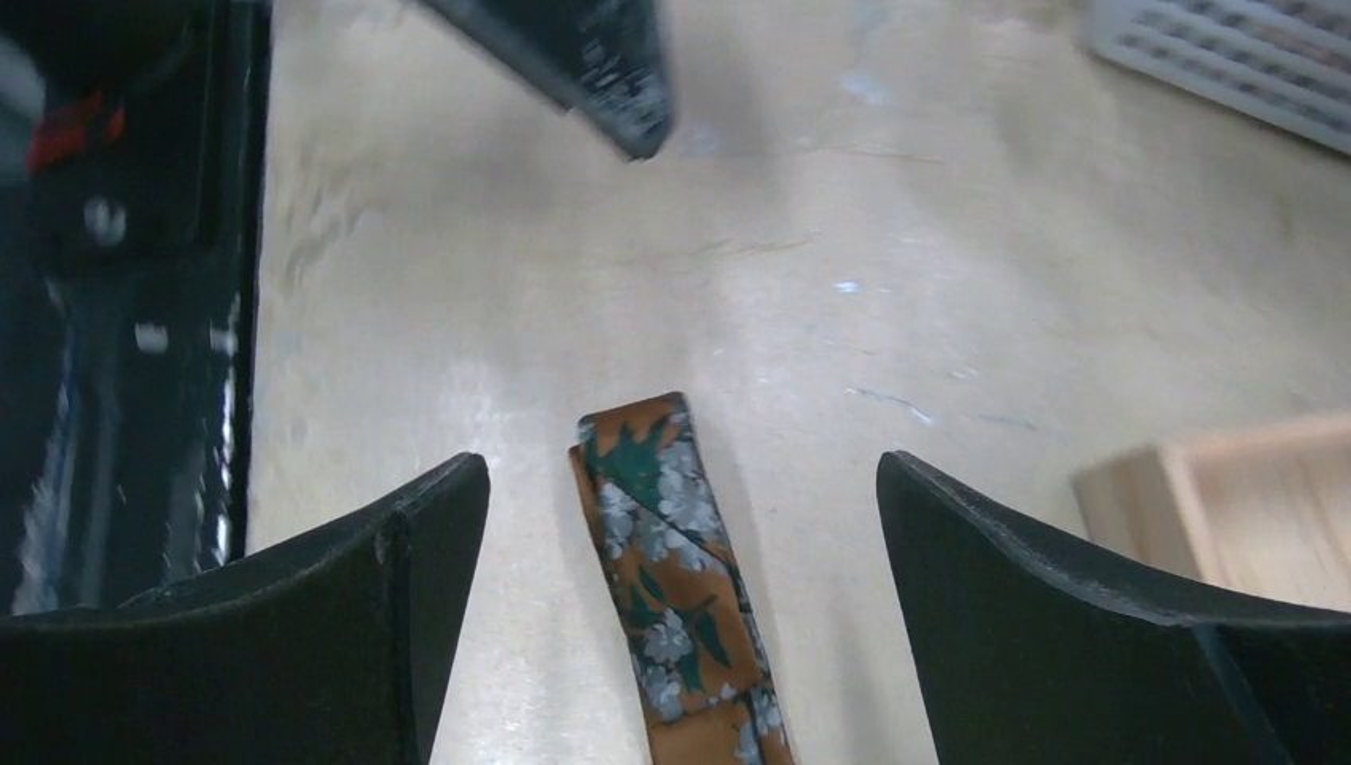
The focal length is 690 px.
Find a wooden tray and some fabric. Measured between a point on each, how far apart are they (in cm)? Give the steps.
Wooden tray: at (1222, 506), depth ≈ 22.1 cm
Fabric: at (649, 509), depth ≈ 20.0 cm
Gap in the image plane ≈ 18.4 cm
Depth gap = 22.1 - 20.0 = 2.1 cm
Straight-line distance = √(gap in the image plane² + depth gap²) = √(18.4² + 2.1²) = 18.5 cm
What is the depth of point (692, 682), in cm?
20.0
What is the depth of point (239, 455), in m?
0.250
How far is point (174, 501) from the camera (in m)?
0.244
